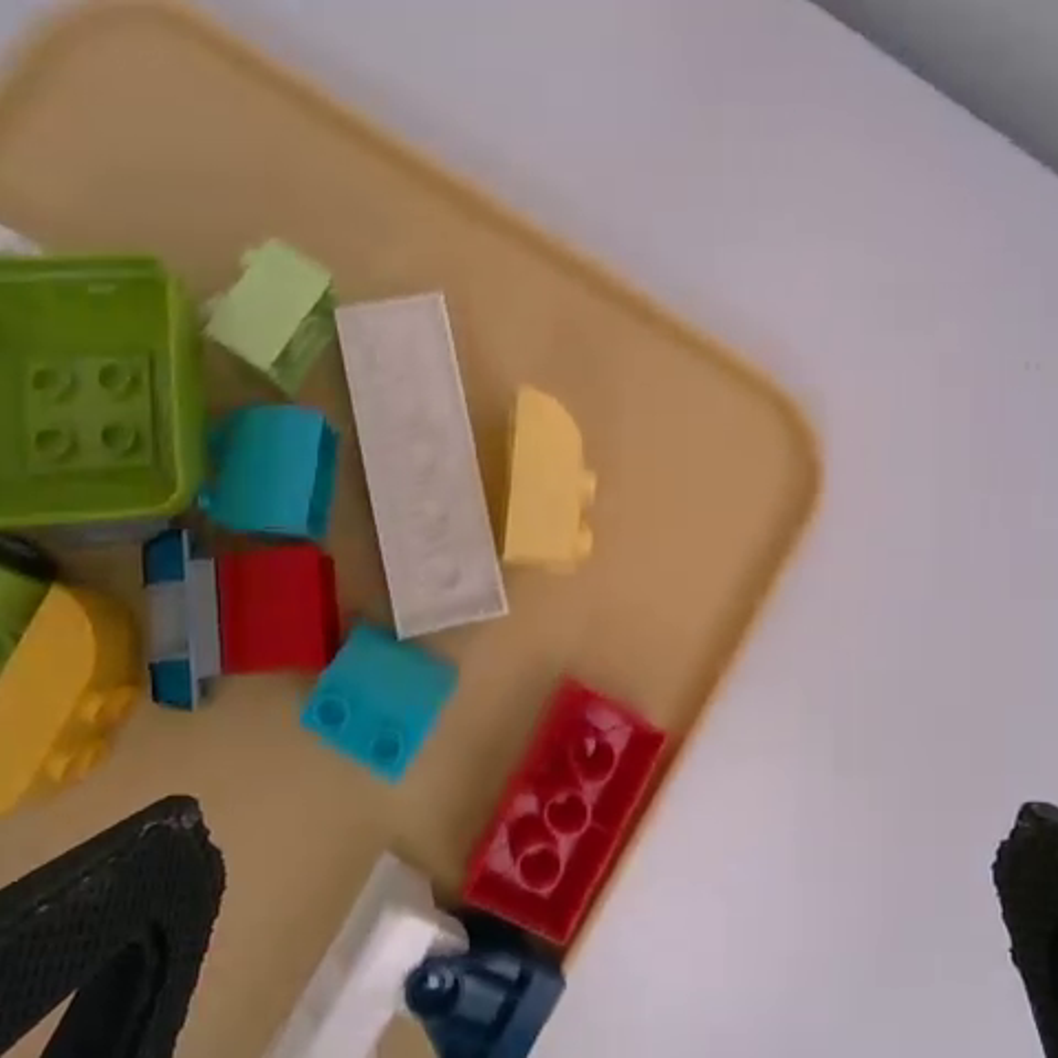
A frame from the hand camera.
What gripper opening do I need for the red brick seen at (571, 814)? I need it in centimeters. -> Looks like 3.6 centimeters.
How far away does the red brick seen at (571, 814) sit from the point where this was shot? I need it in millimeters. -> It's about 237 millimeters away.
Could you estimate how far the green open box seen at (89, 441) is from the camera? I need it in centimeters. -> About 22.6 centimeters from the camera.
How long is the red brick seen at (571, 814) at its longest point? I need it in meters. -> About 0.066 meters.
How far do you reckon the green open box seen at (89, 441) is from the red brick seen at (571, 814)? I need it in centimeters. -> About 16.4 centimeters.
